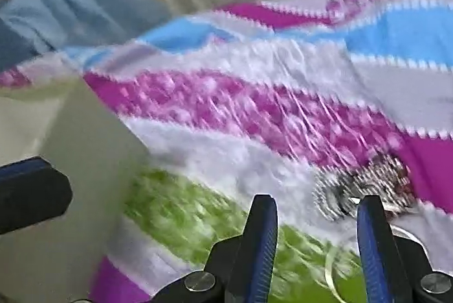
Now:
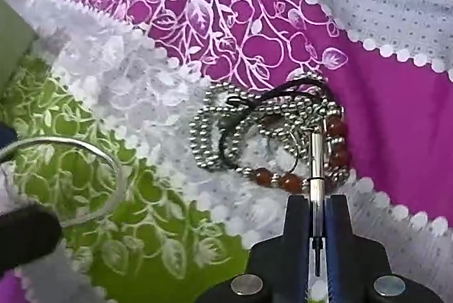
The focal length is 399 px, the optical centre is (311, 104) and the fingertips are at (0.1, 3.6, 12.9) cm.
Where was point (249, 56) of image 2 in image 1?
[338, 148]
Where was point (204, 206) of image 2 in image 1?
[337, 243]
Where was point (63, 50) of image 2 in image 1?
[190, 160]
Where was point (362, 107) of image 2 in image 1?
[418, 167]
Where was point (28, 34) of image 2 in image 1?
[142, 151]
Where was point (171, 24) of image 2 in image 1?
[277, 134]
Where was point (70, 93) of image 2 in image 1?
[211, 189]
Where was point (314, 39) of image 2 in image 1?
[381, 132]
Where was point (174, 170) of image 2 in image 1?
[309, 226]
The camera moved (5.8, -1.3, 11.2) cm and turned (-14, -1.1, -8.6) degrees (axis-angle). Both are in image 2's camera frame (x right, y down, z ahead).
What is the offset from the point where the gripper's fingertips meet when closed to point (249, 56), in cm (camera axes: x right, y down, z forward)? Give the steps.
In image 1: (338, 148)
Lens distortion: small
Without the rotation = (338, 148) rotated by (14, 1.1, 8.6) degrees = (346, 55)
Shift in x = 346 − 249 = 97 px
Pixels from centre = 346 − 311 = 35 px
Depth = (focal length × move right − pixels from centre × move ahead) ÷ shift = (399 × 5.8 − 35 × 11.2) ÷ 97 = (2314.2 − 392) ÷ 97 = 1922.2 ÷ 97 = 19.8 cm
Right of the camera = (x − centre x) × depth ÷ focal length = (249 − 311) × 19.8 ÷ 399 = -3.1 cm
Down from the camera = (y − centre y) × depth ÷ focal length = (56 − 104) × 19.8 ÷ 399 = -2.4 cm
Offset = (right, down, depth) − fingertips = (-3.1, -2.4, 19.8) − (0.1, 3.6, 12.9) = (-3.2, -6.0, 6.9) cm
If I closed now, would that point be between the fingertips? no
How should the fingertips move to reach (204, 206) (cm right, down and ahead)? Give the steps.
In image 1: (337, 243)
Lens distortion: small
Without the rotation = (337, 243) rotated by (14, 1.1, 8.6) degrees = (330, 143)
Shift in x = 330 − 204 = 126 px
Pixels from centre = 330 − 311 = 19 px
Depth = (focal length × move right − pixels from centre × move ahead) ÷ shift = (399 × 5.8 − 19 × 11.2) ÷ 126 = (2314.2 − 212.8) ÷ 126 = 2101.4 ÷ 126 = 16.7 cm
Right of the camera ≈ -4.7 cm
Down from the camera ≈ 4.5 cm
Offset = (right, down, depth) − fingertips = (-4.7, 4.5, 16.7) − (0.1, 3.6, 12.9) = (-4.8, 0.9, 3.8) cm
If I closed now, would that point be between the fingertips? no
